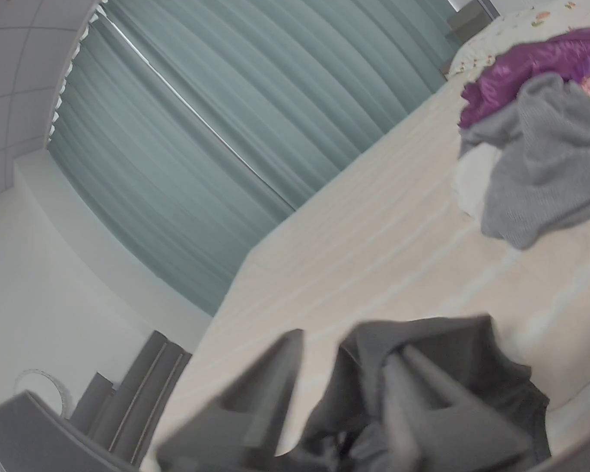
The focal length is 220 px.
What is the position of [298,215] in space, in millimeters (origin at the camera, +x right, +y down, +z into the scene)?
(18, -105, 1129)

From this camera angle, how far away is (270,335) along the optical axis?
47.1 centimetres

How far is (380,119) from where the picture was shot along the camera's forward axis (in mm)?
1171

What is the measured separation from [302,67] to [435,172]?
114.2 centimetres

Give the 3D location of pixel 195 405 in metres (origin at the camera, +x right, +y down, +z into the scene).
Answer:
(-0.273, 0.443, 0.498)

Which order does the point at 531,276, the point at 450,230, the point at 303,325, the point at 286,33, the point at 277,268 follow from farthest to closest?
the point at 286,33 → the point at 277,268 → the point at 303,325 → the point at 450,230 → the point at 531,276

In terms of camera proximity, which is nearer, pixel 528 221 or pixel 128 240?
pixel 528 221

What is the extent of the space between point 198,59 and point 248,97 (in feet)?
1.49

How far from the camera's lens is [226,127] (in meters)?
1.36

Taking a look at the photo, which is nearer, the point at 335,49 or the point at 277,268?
the point at 277,268

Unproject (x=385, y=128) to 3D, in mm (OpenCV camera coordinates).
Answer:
(540, -654, 1193)

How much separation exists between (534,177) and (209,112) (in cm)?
162.2

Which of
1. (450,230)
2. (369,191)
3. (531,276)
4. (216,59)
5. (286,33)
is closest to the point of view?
(531,276)

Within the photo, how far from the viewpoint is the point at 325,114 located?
122.2 centimetres

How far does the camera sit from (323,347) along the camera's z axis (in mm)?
318

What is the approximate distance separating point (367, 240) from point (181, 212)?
1.71 m

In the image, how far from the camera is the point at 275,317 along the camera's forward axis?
20.22 inches

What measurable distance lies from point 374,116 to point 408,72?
0.35m

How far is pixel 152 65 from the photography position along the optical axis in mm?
1205

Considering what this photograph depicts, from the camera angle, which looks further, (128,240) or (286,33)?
(128,240)

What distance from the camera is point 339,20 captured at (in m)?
0.93

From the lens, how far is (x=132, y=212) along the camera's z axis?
1855 millimetres

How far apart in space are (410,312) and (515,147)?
0.23 m
